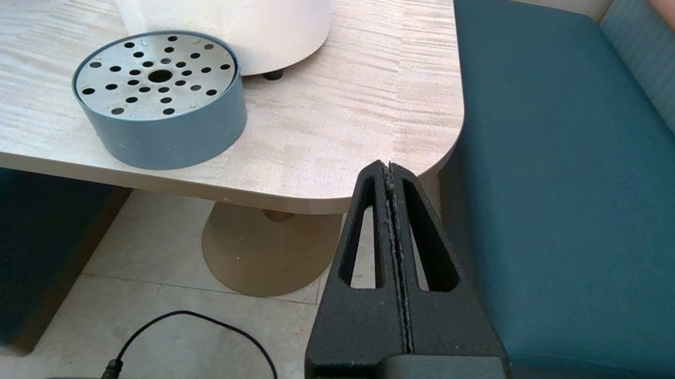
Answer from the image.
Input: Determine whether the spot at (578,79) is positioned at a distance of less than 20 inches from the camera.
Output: no
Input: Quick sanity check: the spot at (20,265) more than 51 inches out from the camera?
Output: no
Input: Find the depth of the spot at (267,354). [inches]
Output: 33.7 inches
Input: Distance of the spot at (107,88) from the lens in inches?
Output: 11.0 inches
